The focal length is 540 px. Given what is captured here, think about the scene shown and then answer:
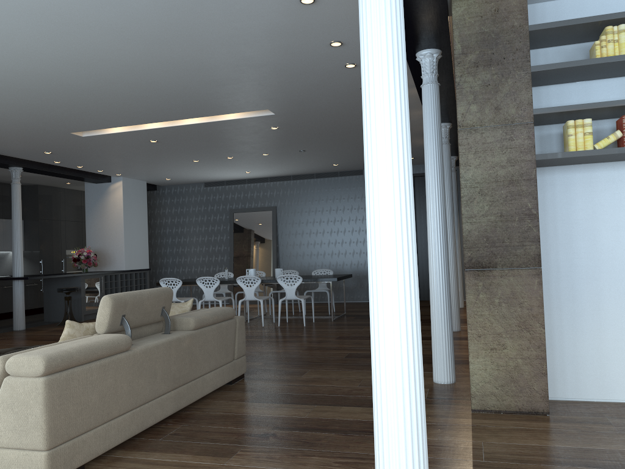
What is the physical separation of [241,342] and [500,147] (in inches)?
113

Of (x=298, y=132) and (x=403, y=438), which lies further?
(x=298, y=132)

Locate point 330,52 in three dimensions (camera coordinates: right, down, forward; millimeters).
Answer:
(165, -1673, 4969)

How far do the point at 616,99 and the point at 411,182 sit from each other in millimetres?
2909

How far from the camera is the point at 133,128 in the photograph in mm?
7703

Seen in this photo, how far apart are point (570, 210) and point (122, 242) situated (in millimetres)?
9960

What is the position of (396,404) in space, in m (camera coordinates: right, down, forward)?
(0.28, 0.57, 1.82)

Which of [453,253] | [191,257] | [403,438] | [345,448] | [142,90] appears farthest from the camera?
[191,257]

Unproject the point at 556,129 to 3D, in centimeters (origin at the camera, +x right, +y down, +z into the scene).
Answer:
(183, -79, 406)

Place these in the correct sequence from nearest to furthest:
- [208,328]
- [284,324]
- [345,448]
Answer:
[345,448] → [208,328] → [284,324]

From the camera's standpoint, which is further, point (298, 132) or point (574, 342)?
point (298, 132)

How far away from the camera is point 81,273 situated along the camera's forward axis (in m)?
10.5

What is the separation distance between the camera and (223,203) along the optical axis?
1323 cm

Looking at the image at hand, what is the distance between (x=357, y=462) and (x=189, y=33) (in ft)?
11.4

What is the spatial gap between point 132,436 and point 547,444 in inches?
99.4

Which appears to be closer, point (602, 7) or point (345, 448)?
point (345, 448)

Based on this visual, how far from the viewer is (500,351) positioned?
376 centimetres

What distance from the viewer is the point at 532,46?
13.3ft

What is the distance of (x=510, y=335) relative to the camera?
12.3 feet

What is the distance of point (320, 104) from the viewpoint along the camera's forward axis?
22.1 feet

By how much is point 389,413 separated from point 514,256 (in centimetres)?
228

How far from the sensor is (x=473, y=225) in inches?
151

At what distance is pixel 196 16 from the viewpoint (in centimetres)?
412
